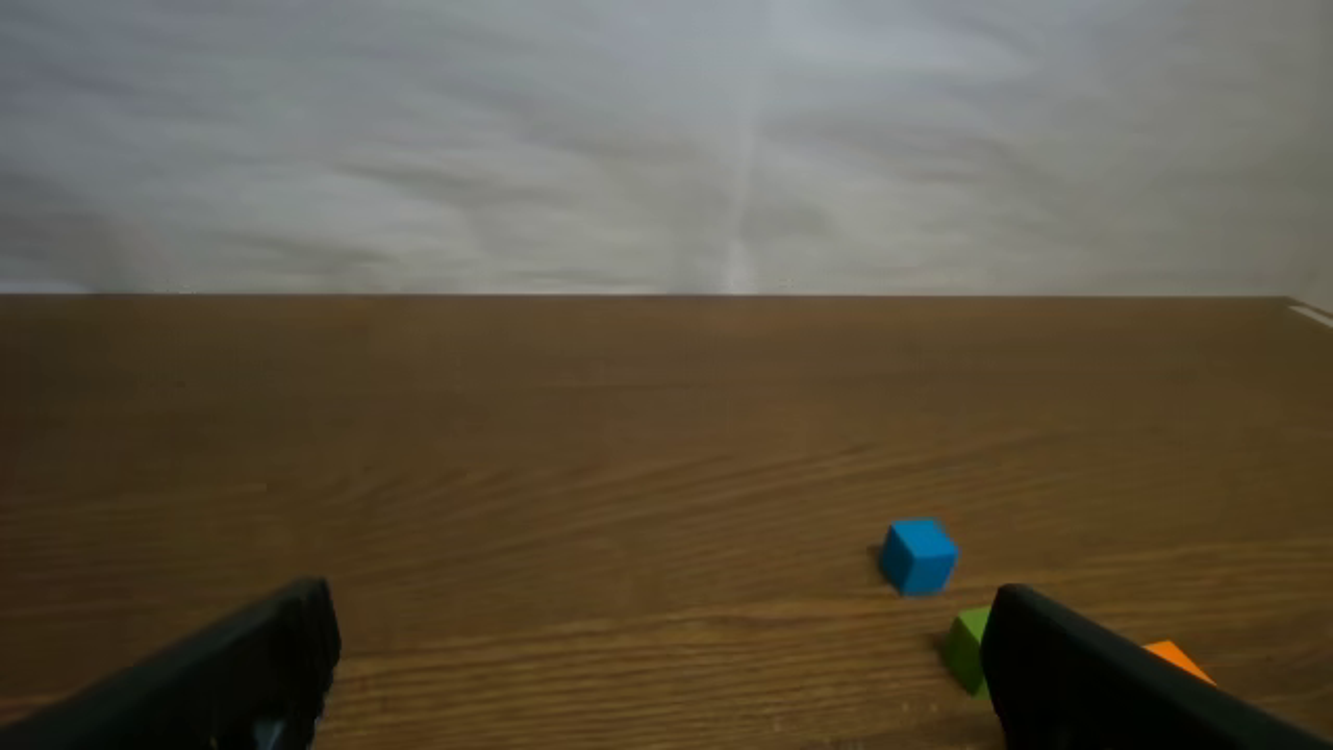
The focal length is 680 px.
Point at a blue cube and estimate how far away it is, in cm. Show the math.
Pixel: (919, 555)
Edge pixels: (879, 557), (954, 557)
Apparent size = 954 − 879 = 75 px
Physical size ≈ 3.7 cm
Depth = focal length × physical size / apparent size = 680 × 3.7 / 75 = 33.5 cm
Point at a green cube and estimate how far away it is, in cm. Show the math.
Pixel: (954, 659)
Edge pixels: (966, 611), (966, 690)
Apparent size = 690 − 611 = 79 px
Physical size ≈ 3.5 cm
Depth = focal length × physical size / apparent size = 680 × 3.5 / 79 = 30.1 cm
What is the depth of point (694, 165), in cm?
60.9
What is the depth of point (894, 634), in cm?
32.8
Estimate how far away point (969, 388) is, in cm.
56.3
